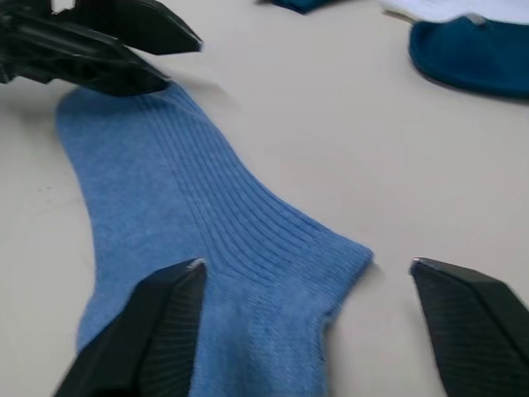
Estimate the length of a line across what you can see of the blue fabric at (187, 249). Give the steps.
Physical size ≈ 9.4 cm
Edge pixels: (95, 258), (338, 235)
Size in pixels = √((338 - 95)² + (258 - 235)²) = 244 px
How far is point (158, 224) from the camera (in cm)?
16.2
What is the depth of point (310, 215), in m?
0.15
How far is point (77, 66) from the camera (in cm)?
19.2
